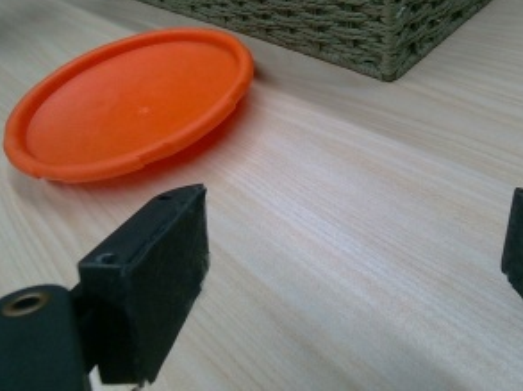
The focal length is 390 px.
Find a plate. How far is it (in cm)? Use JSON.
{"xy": [131, 104], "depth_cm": 25.7}
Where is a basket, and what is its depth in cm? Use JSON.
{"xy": [332, 4], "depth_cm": 23.5}
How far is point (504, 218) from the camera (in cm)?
16.4
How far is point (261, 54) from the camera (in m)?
0.290
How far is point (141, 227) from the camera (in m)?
0.073
